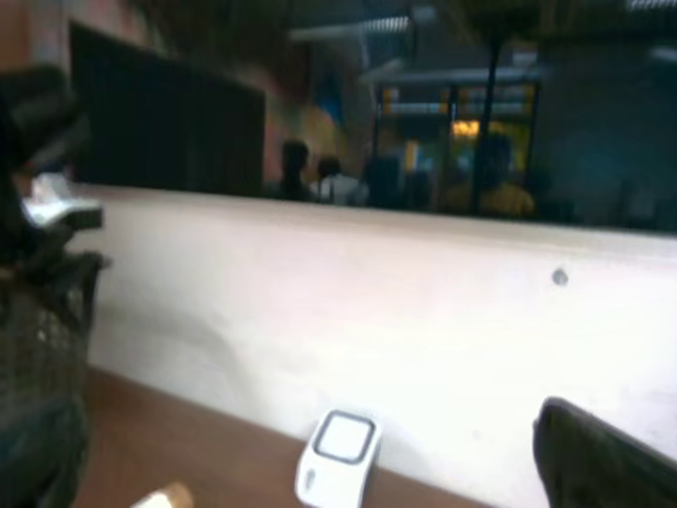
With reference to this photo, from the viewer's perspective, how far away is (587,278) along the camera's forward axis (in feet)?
1.888

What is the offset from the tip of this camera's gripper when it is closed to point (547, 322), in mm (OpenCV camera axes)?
(272, 53, 505)

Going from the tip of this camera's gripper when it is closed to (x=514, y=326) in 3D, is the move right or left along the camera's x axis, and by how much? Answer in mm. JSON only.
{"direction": "right", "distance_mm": 236}

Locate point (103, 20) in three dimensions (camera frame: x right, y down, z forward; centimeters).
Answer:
(-47.6, -47.4, 89.0)

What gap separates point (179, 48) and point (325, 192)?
400 mm

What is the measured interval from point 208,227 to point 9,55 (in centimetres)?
55.8

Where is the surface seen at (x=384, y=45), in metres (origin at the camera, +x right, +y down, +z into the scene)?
(0.067, -0.308, 0.681)

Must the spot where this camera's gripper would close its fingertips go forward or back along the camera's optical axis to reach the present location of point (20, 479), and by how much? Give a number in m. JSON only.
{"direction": "back", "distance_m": 0.024}

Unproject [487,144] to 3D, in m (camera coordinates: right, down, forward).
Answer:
(0.204, -0.150, 0.642)

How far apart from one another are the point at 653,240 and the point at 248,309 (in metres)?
0.580

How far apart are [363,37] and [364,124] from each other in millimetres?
130

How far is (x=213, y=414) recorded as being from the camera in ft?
2.635

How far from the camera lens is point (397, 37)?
2.209ft

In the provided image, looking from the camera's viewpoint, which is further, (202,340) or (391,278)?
(202,340)

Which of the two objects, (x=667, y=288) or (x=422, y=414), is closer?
(x=667, y=288)

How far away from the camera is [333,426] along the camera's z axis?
2.153ft

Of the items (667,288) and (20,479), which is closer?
(20,479)

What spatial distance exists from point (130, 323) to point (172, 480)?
39.5 centimetres

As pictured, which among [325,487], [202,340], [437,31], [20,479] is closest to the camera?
[20,479]

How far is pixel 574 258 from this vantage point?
57.9 centimetres

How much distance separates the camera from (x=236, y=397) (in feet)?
2.689

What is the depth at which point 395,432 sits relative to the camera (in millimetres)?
702

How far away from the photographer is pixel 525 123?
62.2 cm

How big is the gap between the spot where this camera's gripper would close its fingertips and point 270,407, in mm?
743

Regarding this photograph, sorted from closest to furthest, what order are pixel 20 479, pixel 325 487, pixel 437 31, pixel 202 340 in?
pixel 20 479
pixel 325 487
pixel 437 31
pixel 202 340

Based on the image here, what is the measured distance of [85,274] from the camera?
409 mm

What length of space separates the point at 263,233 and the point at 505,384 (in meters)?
0.428
